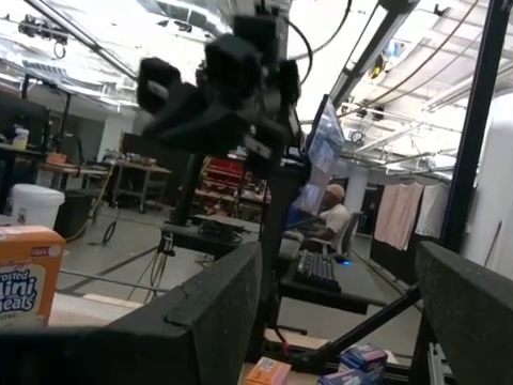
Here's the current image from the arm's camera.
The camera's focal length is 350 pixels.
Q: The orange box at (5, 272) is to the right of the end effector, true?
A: no
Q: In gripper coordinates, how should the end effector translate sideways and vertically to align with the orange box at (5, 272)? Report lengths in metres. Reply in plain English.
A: The sideways and vertical offset from the gripper's axis to the orange box at (5, 272) is 0.257 metres left and 0.098 metres down.
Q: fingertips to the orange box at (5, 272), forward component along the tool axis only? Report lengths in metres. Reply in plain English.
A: In the pointing direction, the distance still to close between the jaws and the orange box at (5, 272) is 0.143 metres.
